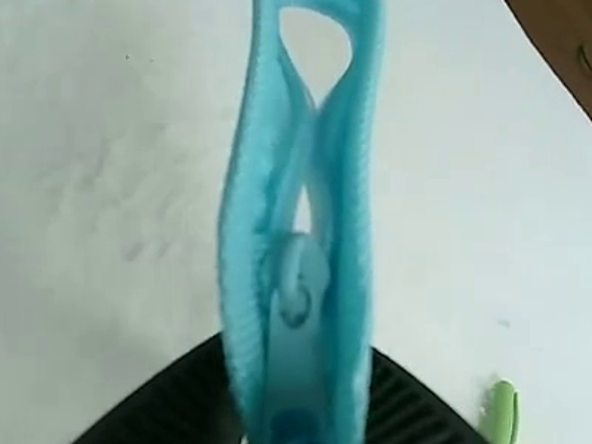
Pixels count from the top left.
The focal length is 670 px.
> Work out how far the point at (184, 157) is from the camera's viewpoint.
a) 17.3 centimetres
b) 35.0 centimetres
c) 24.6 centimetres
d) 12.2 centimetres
b) 35.0 centimetres
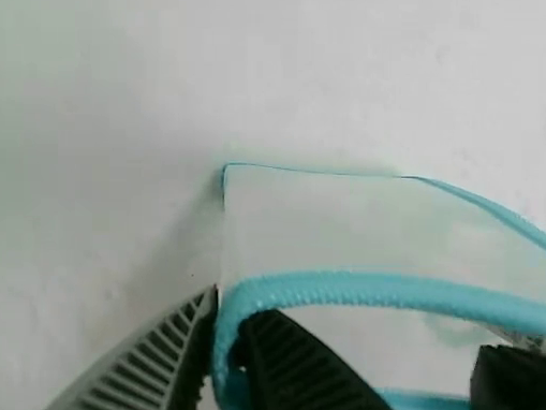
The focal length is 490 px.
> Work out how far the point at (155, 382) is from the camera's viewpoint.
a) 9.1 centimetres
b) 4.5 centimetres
a) 9.1 centimetres
